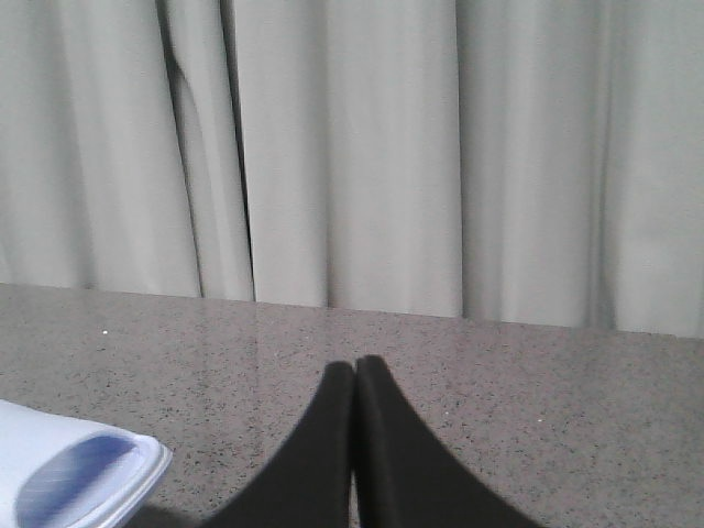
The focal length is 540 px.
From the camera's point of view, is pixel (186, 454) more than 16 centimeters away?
Yes
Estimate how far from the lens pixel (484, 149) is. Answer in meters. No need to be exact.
0.60 meters
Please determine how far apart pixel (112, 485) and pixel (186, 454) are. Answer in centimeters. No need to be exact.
14 centimeters
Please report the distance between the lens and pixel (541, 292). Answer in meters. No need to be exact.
0.62 meters
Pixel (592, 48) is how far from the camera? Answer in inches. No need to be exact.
22 inches
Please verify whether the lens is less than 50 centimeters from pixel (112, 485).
Yes
